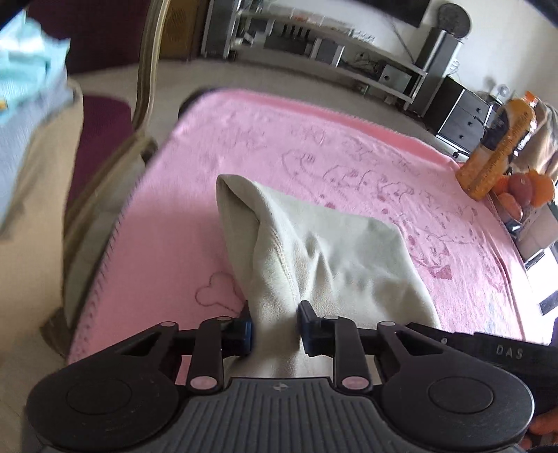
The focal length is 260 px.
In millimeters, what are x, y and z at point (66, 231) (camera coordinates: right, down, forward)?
(-196, -14, 177)

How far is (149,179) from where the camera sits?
0.268 m

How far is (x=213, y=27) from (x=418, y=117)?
1.986 meters

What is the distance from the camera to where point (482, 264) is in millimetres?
340

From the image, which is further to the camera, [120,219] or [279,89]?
[279,89]

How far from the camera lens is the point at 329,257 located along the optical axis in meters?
0.210

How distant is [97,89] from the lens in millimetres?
1123

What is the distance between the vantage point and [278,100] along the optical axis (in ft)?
1.462

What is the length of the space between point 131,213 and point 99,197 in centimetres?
4.0

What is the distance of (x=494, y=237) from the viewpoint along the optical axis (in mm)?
407

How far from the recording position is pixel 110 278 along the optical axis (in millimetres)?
191

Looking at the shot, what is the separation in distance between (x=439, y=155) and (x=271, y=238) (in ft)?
1.822

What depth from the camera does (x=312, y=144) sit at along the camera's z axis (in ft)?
1.298

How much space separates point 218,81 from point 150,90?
1.414 meters

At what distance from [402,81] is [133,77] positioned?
2135 millimetres

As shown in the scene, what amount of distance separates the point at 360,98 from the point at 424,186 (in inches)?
73.92

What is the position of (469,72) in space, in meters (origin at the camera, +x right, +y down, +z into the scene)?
(1.827, -1.685, 1.580)

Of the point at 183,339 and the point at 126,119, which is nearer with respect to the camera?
the point at 183,339

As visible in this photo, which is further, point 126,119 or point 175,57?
point 175,57

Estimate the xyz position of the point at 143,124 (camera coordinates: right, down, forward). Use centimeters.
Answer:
(-20.6, -18.1, 31.8)

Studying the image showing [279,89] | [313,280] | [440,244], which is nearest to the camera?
[313,280]

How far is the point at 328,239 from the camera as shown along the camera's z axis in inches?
8.73

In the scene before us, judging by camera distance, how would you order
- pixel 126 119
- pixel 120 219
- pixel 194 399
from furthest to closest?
pixel 126 119 → pixel 120 219 → pixel 194 399
